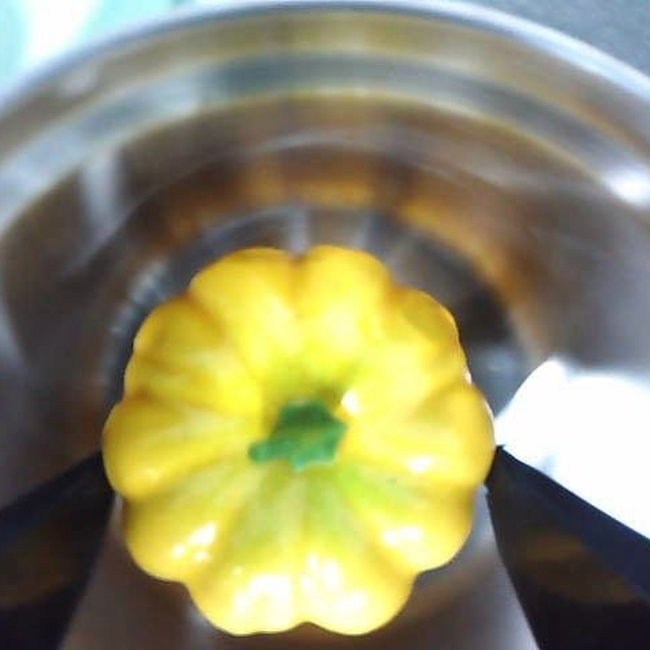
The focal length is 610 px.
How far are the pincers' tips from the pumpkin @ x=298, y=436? 1.1 inches
